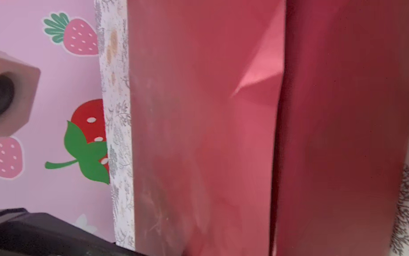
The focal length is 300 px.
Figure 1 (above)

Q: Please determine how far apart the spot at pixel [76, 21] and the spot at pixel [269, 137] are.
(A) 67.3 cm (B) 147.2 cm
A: (A) 67.3 cm
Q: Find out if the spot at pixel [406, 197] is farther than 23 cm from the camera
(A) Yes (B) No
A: (B) No
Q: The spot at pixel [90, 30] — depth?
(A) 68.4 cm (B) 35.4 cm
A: (A) 68.4 cm
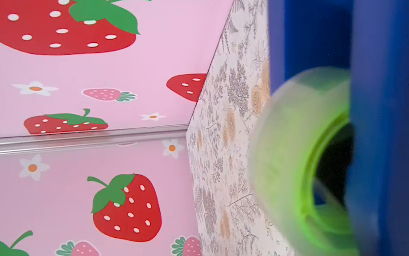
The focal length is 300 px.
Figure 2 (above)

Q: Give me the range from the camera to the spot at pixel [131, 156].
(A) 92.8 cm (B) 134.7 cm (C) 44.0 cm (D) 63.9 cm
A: (A) 92.8 cm
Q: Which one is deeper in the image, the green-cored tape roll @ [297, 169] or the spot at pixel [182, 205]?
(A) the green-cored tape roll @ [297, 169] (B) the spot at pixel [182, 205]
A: (B) the spot at pixel [182, 205]
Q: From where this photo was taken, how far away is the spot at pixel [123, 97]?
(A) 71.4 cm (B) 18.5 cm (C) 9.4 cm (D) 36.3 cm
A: (A) 71.4 cm
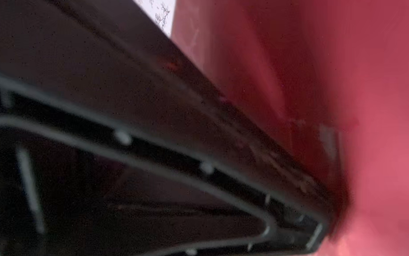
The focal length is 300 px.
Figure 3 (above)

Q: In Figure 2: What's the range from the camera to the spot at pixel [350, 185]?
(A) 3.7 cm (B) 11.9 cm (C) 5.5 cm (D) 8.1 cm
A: (C) 5.5 cm
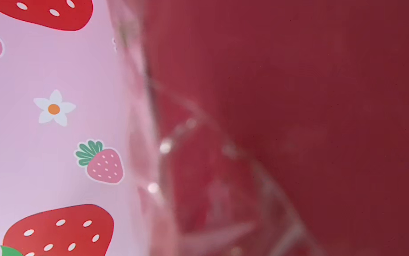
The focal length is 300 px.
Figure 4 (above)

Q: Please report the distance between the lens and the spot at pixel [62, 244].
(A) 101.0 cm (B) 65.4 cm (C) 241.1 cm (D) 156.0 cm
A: (B) 65.4 cm
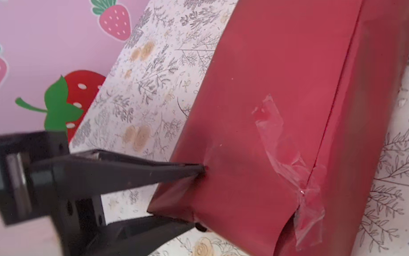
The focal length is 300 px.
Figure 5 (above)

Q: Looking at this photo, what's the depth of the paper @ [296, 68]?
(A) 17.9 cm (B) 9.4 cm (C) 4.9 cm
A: (A) 17.9 cm
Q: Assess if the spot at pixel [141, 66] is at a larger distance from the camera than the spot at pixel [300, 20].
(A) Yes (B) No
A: (A) Yes
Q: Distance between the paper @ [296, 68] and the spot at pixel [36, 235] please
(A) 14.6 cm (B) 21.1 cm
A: (A) 14.6 cm
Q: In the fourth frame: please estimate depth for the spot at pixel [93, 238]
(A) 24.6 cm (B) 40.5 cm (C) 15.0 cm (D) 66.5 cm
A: (D) 66.5 cm
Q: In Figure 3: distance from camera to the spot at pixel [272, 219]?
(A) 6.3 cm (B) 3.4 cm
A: (A) 6.3 cm
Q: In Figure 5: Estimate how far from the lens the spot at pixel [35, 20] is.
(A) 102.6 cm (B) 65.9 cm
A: (B) 65.9 cm
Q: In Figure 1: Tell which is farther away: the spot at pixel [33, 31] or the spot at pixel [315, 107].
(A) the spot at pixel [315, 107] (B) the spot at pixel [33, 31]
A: (B) the spot at pixel [33, 31]
